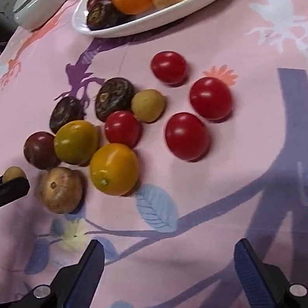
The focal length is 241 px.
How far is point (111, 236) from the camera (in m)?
0.182
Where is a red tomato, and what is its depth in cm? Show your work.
Pixel: (186, 135)
Edge pixels: (167, 122), (208, 152)
Size in the image = √((208 - 167)² + (152 - 122)²) = 51 px
Physical size ≈ 3.4 cm
Depth = focal length · physical size / size in the image = 241 · 3.4 / 51 = 16.1 cm
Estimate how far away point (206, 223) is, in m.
0.157
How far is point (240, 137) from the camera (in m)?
0.162
